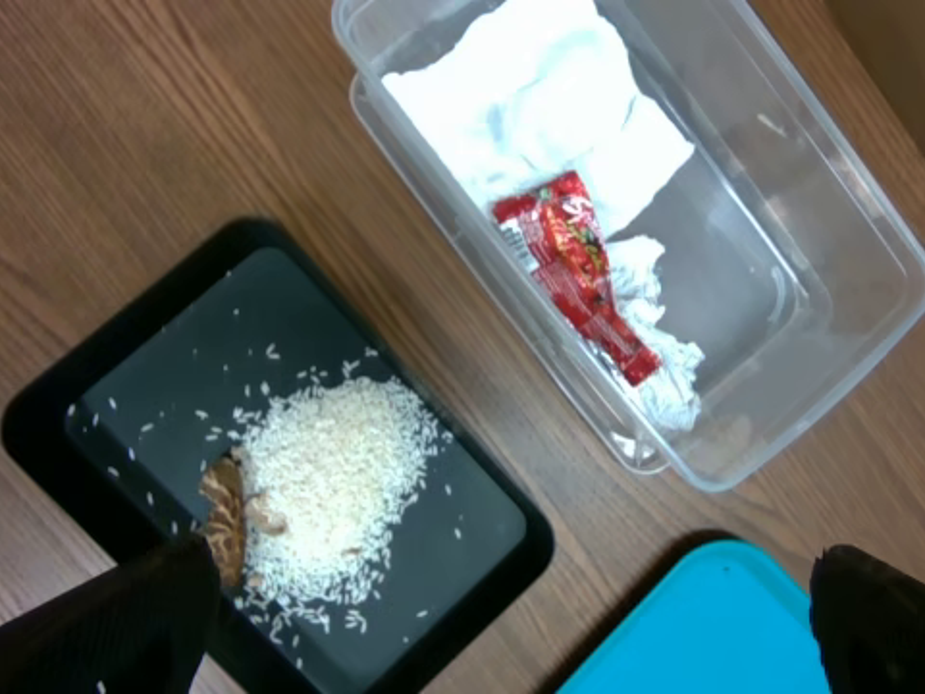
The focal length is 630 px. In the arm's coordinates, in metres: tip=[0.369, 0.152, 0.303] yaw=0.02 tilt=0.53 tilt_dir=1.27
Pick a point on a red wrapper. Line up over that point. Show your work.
Red wrapper: at (548, 220)
Spot straight below the gripper: (429, 421)
Offset right in the picture ~ 0.067 m
Offset up in the picture ~ 0.123 m
Picture right, in the arm's axes = (cos(yaw), sin(yaw)) = (cos(0.02), sin(0.02)) = (1.000, 0.020)
Picture up, in the arm's axes = (-sin(yaw), cos(yaw)) = (-0.020, 1.000)
Move = offset right * picture right + offset up * picture up = 0.067 * (1.000, 0.020) + 0.123 * (-0.020, 1.000) = (0.065, 0.124) m
Goal = tip + move = (0.369, 0.152) + (0.065, 0.124) = (0.434, 0.276) m
Length of the move = sqrt(0.065**2 + 0.124**2) = 0.140 m
Lined up already (within 0.02 m)? 0.140 >= 0.02, so no
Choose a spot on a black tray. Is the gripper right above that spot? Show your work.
Black tray: at (243, 299)
Spot straight below the gripper: (429, 421)
Offset right in the picture ~ -0.114 m
Offset up in the picture ~ 0.074 m
Picture right, in the arm's axes = (cos(yaw), sin(yaw)) = (cos(0.02), sin(0.02)) = (1.000, 0.020)
Picture up, in the arm's axes = (-sin(yaw), cos(yaw)) = (-0.020, 1.000)
Move = offset right * picture right + offset up * picture up = -0.114 * (1.000, 0.020) + 0.074 * (-0.020, 1.000) = (-0.115, 0.072) m
Goal = tip + move = (0.369, 0.152) + (-0.115, 0.072) = (0.254, 0.224) m
Length of the move = sqrt((-0.115)**2 + 0.072**2) = 0.136 m
Lined up (within 0.02 m)? 0.136 >= 0.02, so no
